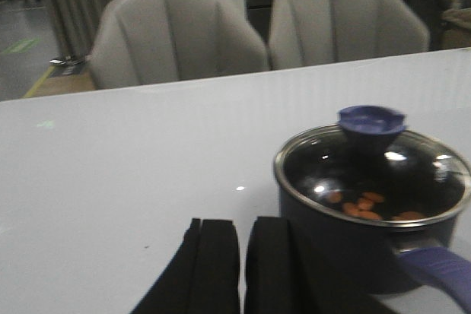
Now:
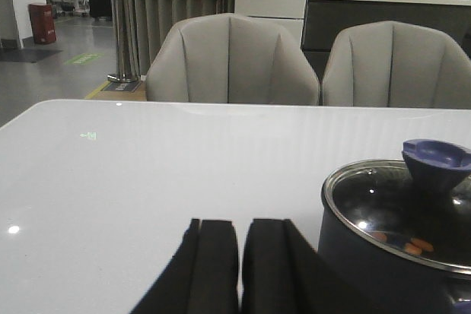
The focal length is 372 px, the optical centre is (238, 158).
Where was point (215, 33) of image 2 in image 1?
[153, 8]
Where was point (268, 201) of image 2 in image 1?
[228, 178]
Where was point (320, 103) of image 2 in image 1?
[270, 64]
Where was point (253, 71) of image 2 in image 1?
[199, 42]
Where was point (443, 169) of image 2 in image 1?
[374, 135]
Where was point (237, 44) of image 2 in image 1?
[178, 16]
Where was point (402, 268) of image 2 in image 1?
[347, 229]
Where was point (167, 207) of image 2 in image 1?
[132, 201]
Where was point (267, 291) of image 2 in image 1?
on the gripper
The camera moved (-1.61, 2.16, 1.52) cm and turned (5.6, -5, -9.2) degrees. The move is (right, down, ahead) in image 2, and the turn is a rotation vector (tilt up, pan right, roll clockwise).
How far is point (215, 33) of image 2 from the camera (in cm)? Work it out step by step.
Match in image 1: (153, 8)
Lens distortion: small
Corrected for the turn = (153, 8) rotated by (-5.6, 5, 9.2) degrees = (210, 42)
Disparity in y = 42 - 33 = 9 px, too small to triangulate
Depth ≈ 110.4 cm
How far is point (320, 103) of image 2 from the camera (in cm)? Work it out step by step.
Match in image 1: (270, 64)
Lens distortion: small
Corrected for the turn = (270, 64) rotated by (-5.6, 5, 9.2) degrees = (314, 110)
Disparity in y = 110 - 103 = 7 px, too small to triangulate
Depth ≈ 107.1 cm
